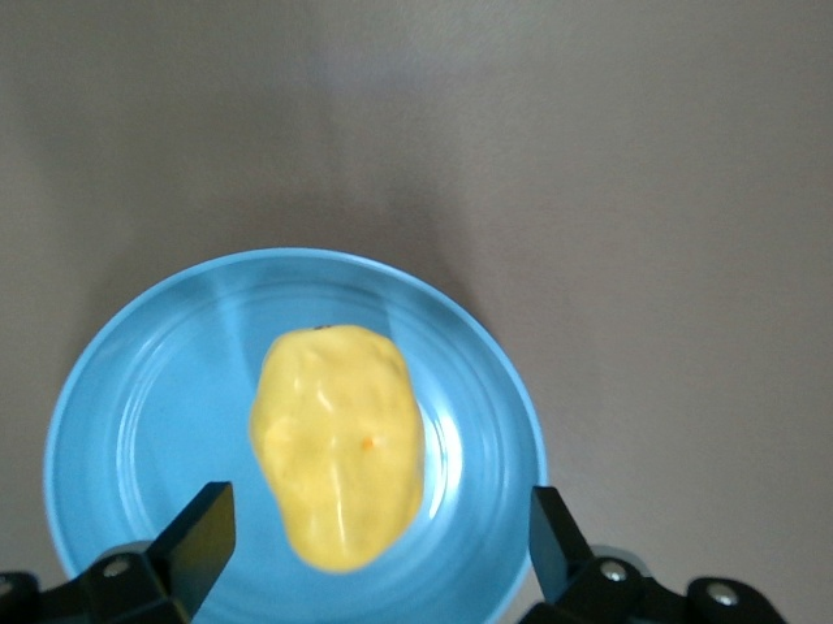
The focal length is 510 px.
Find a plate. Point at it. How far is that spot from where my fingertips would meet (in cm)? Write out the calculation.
Where the fingertips would meet: pixel (386, 497), depth ≈ 16.4 cm
Plate: pixel (149, 425), depth ≈ 21.2 cm
Forward = object depth − fingertip depth = 21.2 − 16.4 = 4.8 cm
Right of the fingertips ≈ -10.4 cm
Down from the fingertips ≈ -1.2 cm
Total distance = √(forward² + right² + down²) = √(4.8² + (-10.4)² + (-1.2)²) = 11.5 cm
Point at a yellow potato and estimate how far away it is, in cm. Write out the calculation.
Position in the image: (336, 421)
Edges: (307, 328), (373, 558)
Size in the image = √((373 − 307)² + (558 − 328)²) = 239 px
Real size ≈ 8.4 cm
Depth = focal length × real size / size in the image = 510 × 8.4 / 239 = 17.9 cm
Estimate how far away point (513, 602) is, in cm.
24.4
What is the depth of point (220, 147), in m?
0.200
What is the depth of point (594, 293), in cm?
21.9
